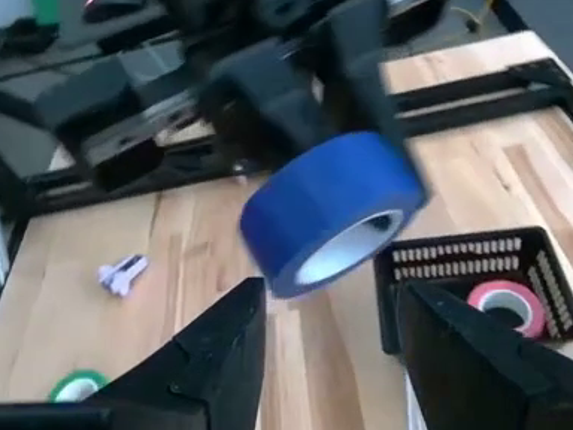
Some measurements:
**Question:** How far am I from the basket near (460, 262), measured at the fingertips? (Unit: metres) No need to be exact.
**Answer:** 0.38 meters

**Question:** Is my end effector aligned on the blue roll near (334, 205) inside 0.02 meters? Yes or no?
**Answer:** yes

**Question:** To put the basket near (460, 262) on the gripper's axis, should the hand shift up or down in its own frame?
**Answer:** down

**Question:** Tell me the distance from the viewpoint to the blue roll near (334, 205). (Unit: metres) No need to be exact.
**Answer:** 0.14 meters

